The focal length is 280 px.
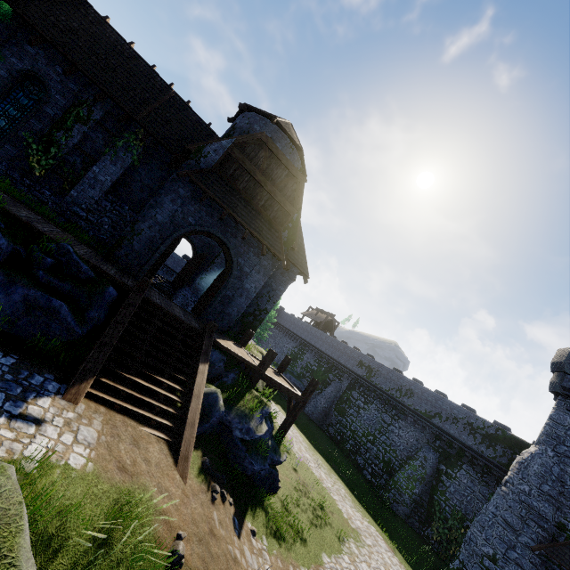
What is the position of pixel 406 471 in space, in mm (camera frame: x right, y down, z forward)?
(10271, 15764, 24078)

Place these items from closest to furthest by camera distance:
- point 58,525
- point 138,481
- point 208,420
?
point 58,525 → point 138,481 → point 208,420

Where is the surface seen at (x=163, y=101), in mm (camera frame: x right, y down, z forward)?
(-6362, -9624, 14914)

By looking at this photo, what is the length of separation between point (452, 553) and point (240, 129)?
32259 mm

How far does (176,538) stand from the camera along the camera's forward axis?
5590 millimetres

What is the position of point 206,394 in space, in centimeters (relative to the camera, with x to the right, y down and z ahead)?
(-262, 362, 946)

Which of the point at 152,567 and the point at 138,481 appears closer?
the point at 152,567

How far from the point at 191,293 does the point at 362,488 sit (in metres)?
20.2

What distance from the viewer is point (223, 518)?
7.64 metres

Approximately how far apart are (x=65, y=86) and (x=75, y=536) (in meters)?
16.4

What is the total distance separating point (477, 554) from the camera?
54.2 ft

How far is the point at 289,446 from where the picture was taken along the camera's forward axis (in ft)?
61.8

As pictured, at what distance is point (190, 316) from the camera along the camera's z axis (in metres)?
12.9

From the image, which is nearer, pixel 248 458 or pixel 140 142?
pixel 248 458

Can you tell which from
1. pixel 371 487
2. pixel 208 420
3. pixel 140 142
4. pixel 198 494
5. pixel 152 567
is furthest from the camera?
pixel 371 487

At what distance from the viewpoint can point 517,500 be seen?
17000 millimetres

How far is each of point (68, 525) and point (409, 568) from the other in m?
18.3

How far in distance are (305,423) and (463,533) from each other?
585 inches

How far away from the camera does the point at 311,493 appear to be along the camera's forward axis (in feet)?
49.4

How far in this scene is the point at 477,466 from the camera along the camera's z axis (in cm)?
2209

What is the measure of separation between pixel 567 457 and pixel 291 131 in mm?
26292

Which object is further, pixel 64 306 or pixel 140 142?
pixel 140 142

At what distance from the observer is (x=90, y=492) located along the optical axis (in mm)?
4781
